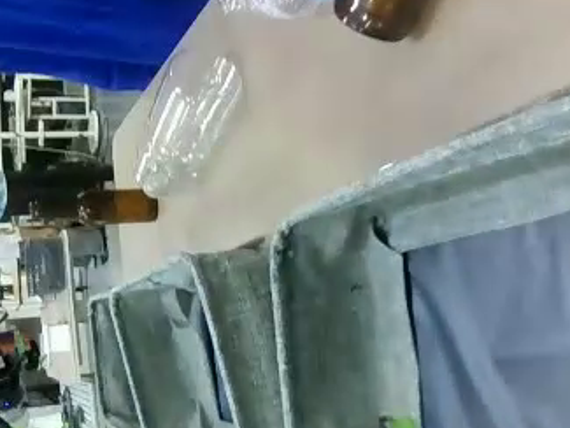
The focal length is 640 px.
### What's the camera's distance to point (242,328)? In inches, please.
~19.3 inches.

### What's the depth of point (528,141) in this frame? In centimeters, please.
~24.2 centimeters.

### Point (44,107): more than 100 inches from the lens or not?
Yes.

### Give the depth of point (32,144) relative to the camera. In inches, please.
~197.9 inches.

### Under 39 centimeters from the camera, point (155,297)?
No.

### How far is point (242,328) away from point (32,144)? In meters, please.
~5.040 meters.

